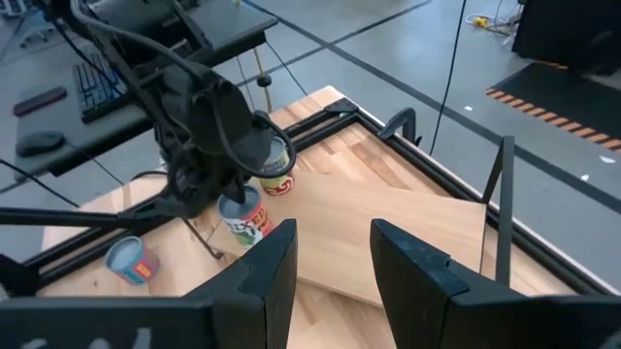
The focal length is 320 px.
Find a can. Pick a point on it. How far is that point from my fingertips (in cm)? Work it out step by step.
Where the fingertips would meet: at (338, 230), depth ≈ 10.9 cm
Can: at (245, 216), depth ≈ 44.9 cm
Ahead = object depth − fingertip depth = 44.9 − 10.9 = 34.0 cm
Right of the fingertips ≈ -10.0 cm
Down from the fingertips ≈ 3.8 cm
Straight-line distance = √(ahead² + right² + down²) = √(34.0² + (-10.0)² + 3.8²) = 35.6 cm
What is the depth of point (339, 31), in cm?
323.8
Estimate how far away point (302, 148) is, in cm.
70.5
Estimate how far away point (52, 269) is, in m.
0.59
